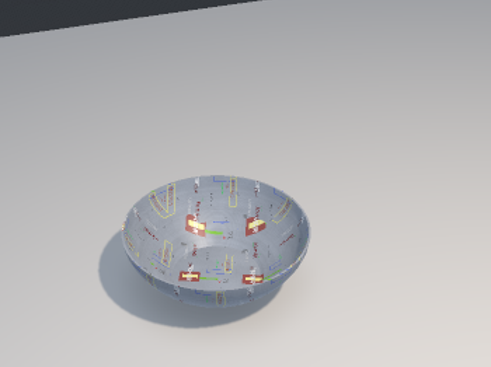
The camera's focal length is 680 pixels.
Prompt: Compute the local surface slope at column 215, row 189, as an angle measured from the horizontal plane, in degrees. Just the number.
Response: 68

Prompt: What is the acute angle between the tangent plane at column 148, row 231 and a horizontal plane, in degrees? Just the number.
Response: 54

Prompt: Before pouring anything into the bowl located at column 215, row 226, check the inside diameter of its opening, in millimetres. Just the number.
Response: 174

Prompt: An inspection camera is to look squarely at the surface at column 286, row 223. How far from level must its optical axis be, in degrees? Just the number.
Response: 31

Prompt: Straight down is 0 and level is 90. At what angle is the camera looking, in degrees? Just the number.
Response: 56

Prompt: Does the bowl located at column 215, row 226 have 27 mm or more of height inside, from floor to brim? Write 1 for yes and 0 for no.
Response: 1

